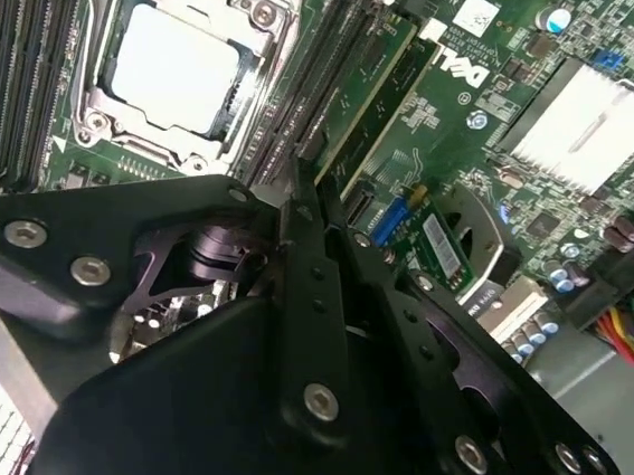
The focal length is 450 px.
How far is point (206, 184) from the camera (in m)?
0.117
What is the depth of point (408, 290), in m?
0.120
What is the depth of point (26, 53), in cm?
17.7
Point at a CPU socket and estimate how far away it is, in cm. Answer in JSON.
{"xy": [181, 60], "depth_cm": 17.2}
